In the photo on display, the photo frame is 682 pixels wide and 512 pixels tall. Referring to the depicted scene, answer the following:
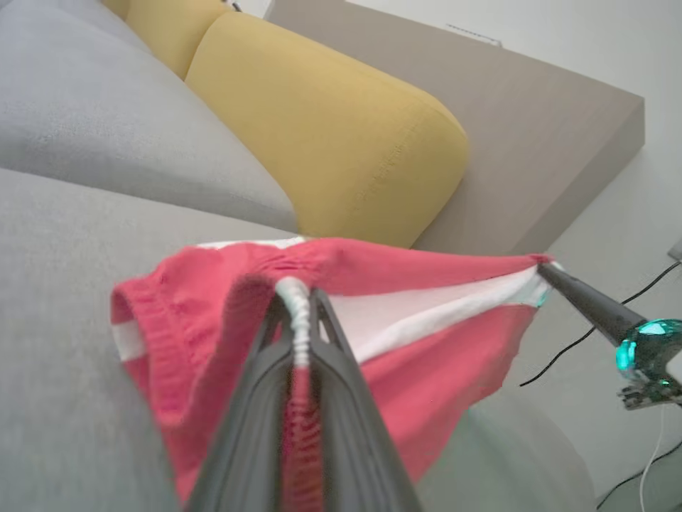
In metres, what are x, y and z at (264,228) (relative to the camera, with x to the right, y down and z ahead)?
(-0.109, -0.039, 0.488)

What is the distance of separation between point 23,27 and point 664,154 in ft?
5.112

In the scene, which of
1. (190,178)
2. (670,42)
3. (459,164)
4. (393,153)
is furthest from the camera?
(670,42)

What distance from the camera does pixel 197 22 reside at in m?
1.372

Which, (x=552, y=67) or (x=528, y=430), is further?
(x=552, y=67)

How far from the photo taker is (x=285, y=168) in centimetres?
88.5

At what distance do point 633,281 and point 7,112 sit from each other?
1317 mm

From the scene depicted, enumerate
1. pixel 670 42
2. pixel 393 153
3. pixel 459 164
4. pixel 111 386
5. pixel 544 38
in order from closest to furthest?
1. pixel 111 386
2. pixel 393 153
3. pixel 459 164
4. pixel 670 42
5. pixel 544 38

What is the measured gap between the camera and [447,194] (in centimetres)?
89.9

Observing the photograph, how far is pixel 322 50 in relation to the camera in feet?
3.146

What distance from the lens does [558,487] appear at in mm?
365

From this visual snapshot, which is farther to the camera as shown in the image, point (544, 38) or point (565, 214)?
point (544, 38)

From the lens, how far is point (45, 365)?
0.435 feet

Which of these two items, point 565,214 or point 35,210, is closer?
point 35,210

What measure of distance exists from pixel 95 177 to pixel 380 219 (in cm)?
55.5

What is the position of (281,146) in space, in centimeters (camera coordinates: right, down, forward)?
(-15.6, -28.9, 91.3)

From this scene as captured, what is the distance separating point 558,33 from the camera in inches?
45.12

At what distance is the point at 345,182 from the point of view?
76.8 cm

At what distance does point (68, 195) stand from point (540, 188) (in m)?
0.905

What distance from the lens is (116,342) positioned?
0.163 m

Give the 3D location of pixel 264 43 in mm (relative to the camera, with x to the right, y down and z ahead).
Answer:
(-236, -659, 1072)

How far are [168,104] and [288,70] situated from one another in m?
0.371

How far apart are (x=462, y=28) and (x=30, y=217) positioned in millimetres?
1523
